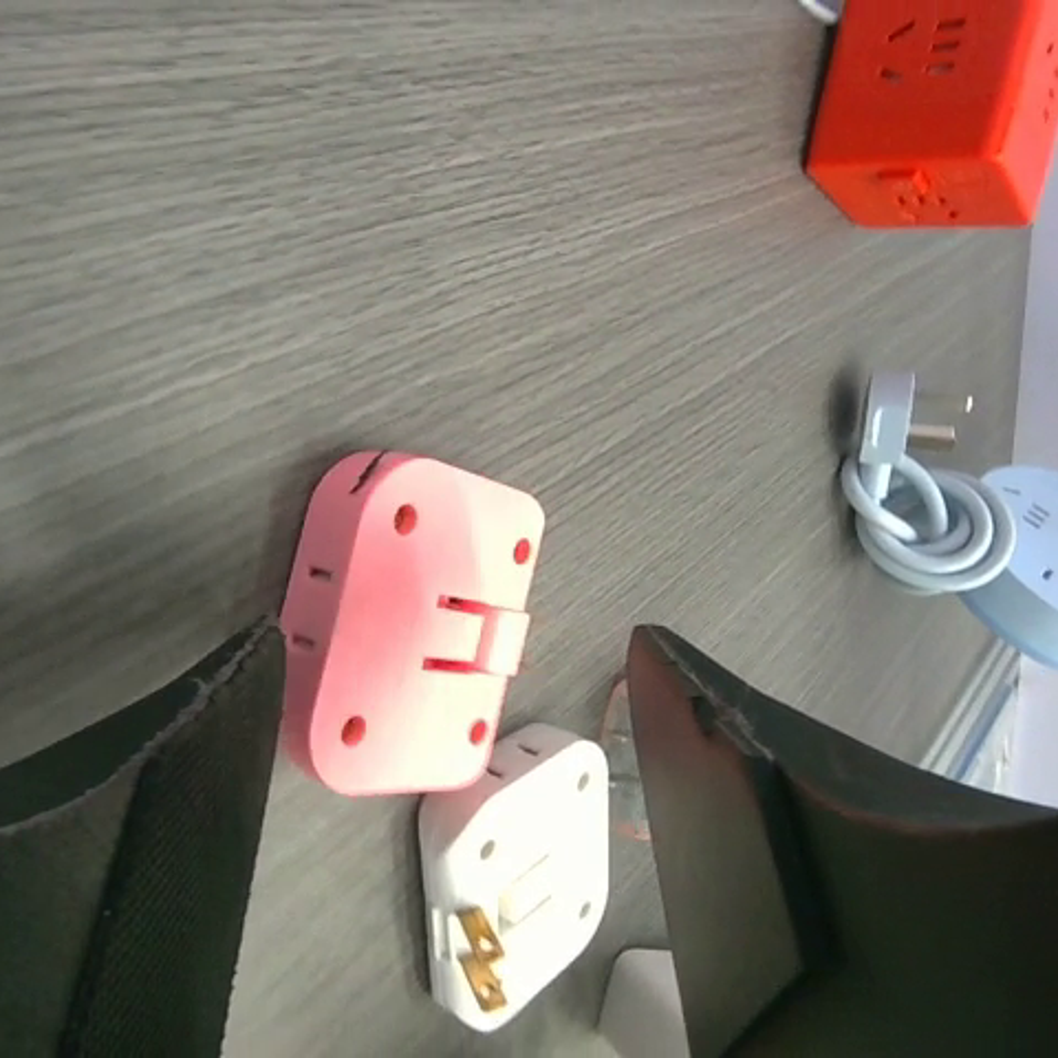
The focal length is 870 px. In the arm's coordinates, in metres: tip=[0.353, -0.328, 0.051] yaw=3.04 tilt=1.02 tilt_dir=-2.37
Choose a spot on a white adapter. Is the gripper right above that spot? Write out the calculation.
White adapter: pixel (514, 871)
Where the gripper would land: (388, 619)
Offset right in the image ≈ 0.039 m
Offset up in the image ≈ -0.070 m
Image right, in the arm's axes = (cos(yaw), sin(yaw)) = (cos(3.04), sin(3.04)) = (-0.995, 0.101)
Image up, in the arm's axes = (-sin(yaw), cos(yaw)) = (-0.101, -0.995)
Move = offset right × image right + offset up × image up = 0.039 × (-0.995, 0.101) + (-0.070) × (-0.101, -0.995) = (-0.032, 0.074) m
Goal = tip + move = (0.353, -0.328) + (-0.032, 0.074) = (0.321, -0.254) m
Distance to move = √((-0.032)² + 0.074²) = 0.081 m
Lined up (within 0.02 m)? 0.081 ≥ 0.02, so no
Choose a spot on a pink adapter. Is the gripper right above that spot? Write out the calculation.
Pink adapter: pixel (382, 596)
Where the gripper would land: (388, 619)
Offset right in the image ≈ -0.002 m
Offset up in the image ≈ 0.005 m
Image right, in the arm's axes = (cos(yaw), sin(yaw)) = (cos(3.04), sin(3.04)) = (-0.995, 0.101)
Image up, in the arm's axes = (-sin(yaw), cos(yaw)) = (-0.101, -0.995)
Move = offset right × image right + offset up × image up = -0.002 × (-0.995, 0.101) + 0.005 × (-0.101, -0.995) = (0.001, -0.005) m
Goal = tip + move = (0.353, -0.328) + (0.001, -0.005) = (0.354, -0.333) m
Distance to move = √(0.001² + (-0.005)²) = 0.005 m
Lined up (within 0.02 m)? 0.005 < 0.02, so yes
